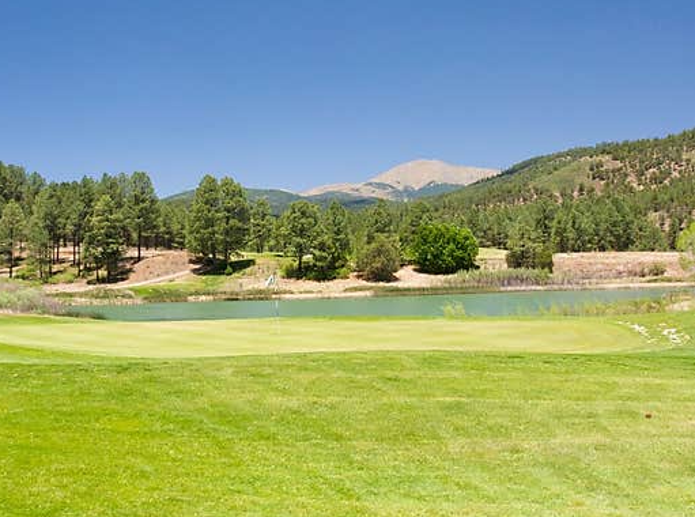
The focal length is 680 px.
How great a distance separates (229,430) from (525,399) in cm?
595

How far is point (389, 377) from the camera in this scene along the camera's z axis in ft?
50.4

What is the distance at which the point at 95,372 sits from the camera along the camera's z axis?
15.3 metres

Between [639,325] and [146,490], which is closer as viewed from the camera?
[146,490]

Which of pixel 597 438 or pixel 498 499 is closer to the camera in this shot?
pixel 498 499

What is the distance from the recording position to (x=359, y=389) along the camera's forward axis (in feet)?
46.7

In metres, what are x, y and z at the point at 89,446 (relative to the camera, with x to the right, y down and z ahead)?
(-3.75, 2.72, 9.80)

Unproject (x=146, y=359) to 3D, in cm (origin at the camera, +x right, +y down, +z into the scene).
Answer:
(-542, 272, 1814)

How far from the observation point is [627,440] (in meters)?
11.4

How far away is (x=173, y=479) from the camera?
28.5ft

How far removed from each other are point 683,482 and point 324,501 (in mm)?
4951

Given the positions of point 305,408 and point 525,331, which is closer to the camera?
point 305,408

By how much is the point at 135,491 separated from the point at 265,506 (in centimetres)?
160

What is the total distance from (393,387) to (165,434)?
5343mm

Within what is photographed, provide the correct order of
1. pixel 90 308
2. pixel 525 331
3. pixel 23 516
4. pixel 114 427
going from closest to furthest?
pixel 23 516 → pixel 114 427 → pixel 525 331 → pixel 90 308

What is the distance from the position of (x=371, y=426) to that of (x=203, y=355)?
366 inches

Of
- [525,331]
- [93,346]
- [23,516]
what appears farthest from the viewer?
[525,331]

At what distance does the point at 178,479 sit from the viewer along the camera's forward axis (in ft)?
28.6

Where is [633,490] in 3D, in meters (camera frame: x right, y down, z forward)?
(3.66, 2.98, 9.29)

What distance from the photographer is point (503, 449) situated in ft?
35.7

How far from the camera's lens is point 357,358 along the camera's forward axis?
17426 mm

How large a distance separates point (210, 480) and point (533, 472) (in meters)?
4.45
